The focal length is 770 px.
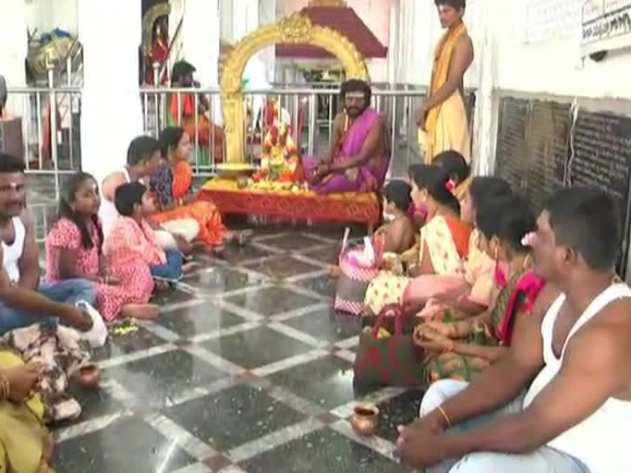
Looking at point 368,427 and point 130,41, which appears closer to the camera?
point 368,427

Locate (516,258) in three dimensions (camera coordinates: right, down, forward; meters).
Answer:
(0.78, 0.08, 2.99)

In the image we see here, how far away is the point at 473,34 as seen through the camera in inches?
248

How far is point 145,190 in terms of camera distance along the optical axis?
4863mm

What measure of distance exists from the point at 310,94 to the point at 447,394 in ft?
19.4

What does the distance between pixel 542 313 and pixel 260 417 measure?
133 centimetres

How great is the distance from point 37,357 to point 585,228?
219 cm

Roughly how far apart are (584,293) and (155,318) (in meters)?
2.84

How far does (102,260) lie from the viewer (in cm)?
441

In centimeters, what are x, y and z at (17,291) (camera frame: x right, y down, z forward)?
(-127, 23, 327)

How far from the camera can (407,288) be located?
382 centimetres

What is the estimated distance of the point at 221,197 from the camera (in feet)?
22.4

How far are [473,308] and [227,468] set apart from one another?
131cm

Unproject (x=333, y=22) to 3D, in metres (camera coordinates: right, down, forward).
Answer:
(0.33, -3.98, 14.32)

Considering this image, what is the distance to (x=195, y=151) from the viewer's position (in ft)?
30.8

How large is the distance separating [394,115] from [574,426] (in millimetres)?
7478

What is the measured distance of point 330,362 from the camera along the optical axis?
12.1ft

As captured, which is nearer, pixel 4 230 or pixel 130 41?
pixel 4 230

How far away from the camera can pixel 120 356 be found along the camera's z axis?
3701 mm

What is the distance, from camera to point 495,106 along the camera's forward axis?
5.57 metres

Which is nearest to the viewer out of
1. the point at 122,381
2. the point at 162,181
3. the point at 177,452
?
the point at 177,452

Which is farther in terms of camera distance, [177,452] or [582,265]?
[177,452]

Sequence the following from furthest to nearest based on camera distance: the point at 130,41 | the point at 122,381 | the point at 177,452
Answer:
the point at 130,41, the point at 122,381, the point at 177,452
